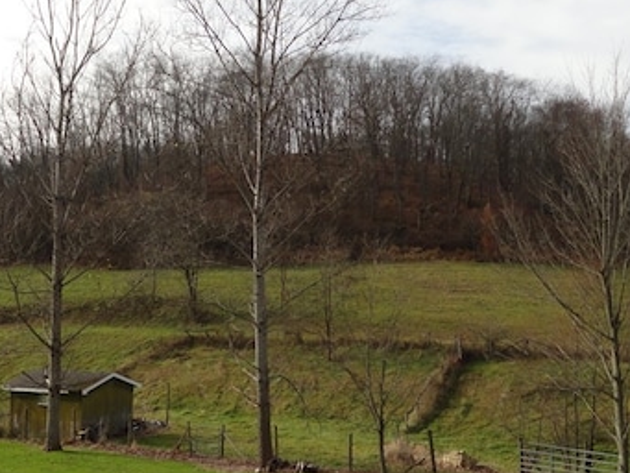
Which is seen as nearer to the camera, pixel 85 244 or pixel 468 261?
pixel 85 244

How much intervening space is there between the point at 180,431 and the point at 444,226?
156ft

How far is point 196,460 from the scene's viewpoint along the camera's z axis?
2449 centimetres

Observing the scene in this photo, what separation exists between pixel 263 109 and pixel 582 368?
15.4 m

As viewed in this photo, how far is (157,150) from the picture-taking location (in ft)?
261

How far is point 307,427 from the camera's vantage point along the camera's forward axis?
33520mm

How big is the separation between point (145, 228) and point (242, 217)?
8102 millimetres

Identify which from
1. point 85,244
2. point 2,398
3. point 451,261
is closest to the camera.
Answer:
point 85,244

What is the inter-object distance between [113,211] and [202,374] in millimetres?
13836

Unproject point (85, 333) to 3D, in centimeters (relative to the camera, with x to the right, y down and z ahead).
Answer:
(-1365, 577, 4987)

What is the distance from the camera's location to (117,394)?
32236 mm

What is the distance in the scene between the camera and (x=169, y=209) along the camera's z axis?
180ft

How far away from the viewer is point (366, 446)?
29.4 metres

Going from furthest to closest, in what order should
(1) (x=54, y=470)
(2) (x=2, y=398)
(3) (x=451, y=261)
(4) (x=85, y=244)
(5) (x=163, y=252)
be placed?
1. (3) (x=451, y=261)
2. (5) (x=163, y=252)
3. (2) (x=2, y=398)
4. (4) (x=85, y=244)
5. (1) (x=54, y=470)

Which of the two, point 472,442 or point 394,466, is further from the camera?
point 472,442

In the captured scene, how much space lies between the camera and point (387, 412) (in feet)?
114

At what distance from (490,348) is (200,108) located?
72.1ft

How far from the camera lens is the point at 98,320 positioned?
52741 mm

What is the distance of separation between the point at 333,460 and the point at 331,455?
3.99 feet

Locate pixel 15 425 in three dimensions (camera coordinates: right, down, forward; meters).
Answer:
(-11.35, 7.18, 31.83)

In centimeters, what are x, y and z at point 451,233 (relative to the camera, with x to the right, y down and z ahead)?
(1228, -26, 7479)

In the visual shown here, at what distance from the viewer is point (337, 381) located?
38650 millimetres

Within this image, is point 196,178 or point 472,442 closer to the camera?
point 472,442
